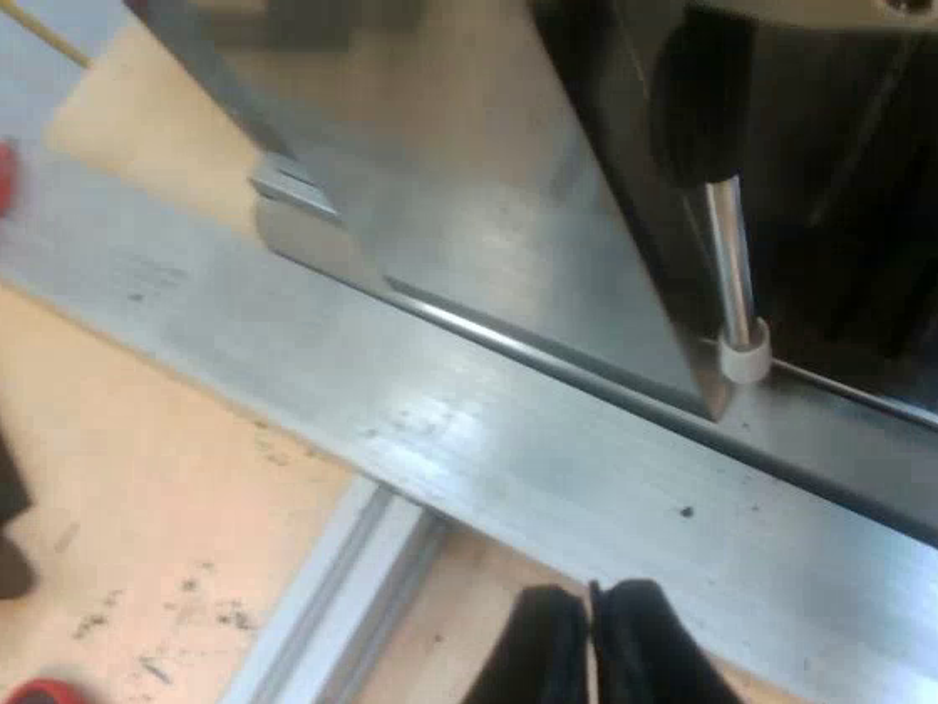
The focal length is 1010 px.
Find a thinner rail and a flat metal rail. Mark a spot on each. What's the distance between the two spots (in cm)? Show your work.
Thinner rail: at (319, 637), depth ~ 31.6 cm
Flat metal rail: at (670, 503), depth ~ 27.9 cm
Difference across the image ~ 11.4 cm
Depth difference = 31.6 - 27.9 = 3.7 cm
Distance = sqrt(difference across the image**2 + depth difference**2) = sqrt(11.4**2 + 3.7**2) = 12.0 cm
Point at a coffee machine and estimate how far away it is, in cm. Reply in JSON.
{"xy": [486, 201], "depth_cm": 23.2}
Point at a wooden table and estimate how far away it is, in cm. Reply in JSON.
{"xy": [151, 503], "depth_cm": 37.0}
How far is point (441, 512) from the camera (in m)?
0.297
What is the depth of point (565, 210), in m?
0.213
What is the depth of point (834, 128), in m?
0.277
